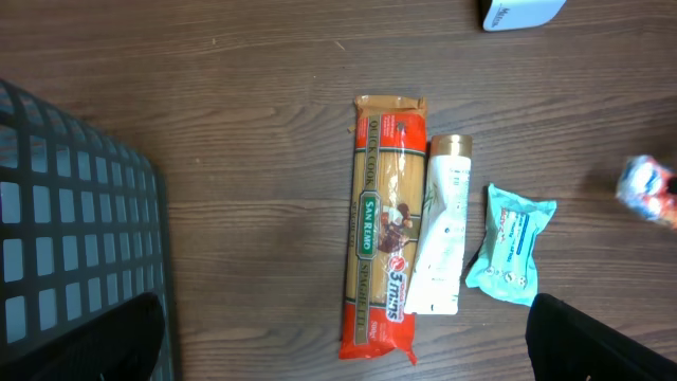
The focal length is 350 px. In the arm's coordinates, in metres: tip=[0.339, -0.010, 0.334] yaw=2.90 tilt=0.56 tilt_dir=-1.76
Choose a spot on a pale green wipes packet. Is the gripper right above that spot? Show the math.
Pale green wipes packet: pixel (504, 274)
Where the gripper would land: (347, 245)
Gap right in the image ≈ 0.182 m
Gap up in the image ≈ -0.029 m
Image right, in the arm's axes = (cos(yaw), sin(yaw)) = (cos(2.90), sin(2.90)) = (-0.971, 0.239)
Image up, in the arm's axes = (-sin(yaw), cos(yaw)) = (-0.239, -0.971)
Move = gap right × image right + gap up × image up = 0.182 × (-0.971, 0.239) + (-0.029) × (-0.239, -0.971) = (-0.170, 0.072) m
New position = tip + move = (0.339, -0.010) + (-0.170, 0.072) = (0.169, 0.062) m
Length of the move = √((-0.170)² + 0.072²) = 0.185 m
Lined up (within 0.02 m)? 0.185 ≥ 0.02, so no
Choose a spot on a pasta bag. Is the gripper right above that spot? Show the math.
Pasta bag: pixel (386, 202)
Where the gripper would land: (347, 245)
Gap right in the image ≈ 0.047 m
Gap up in the image ≈ 0.053 m
Image right, in the arm's axes = (cos(yaw), sin(yaw)) = (cos(2.90), sin(2.90)) = (-0.971, 0.239)
Image up, in the arm's axes = (-sin(yaw), cos(yaw)) = (-0.239, -0.971)
Move = gap right × image right + gap up × image up = 0.047 × (-0.971, 0.239) + 0.053 × (-0.239, -0.971) = (-0.058, -0.040) m
New position = tip + move = (0.339, -0.010) + (-0.058, -0.040) = (0.281, -0.050) m
Length of the move = √((-0.058)² + (-0.040)²) = 0.070 m
Lined up (within 0.02 m)? 0.070 ≥ 0.02, so no
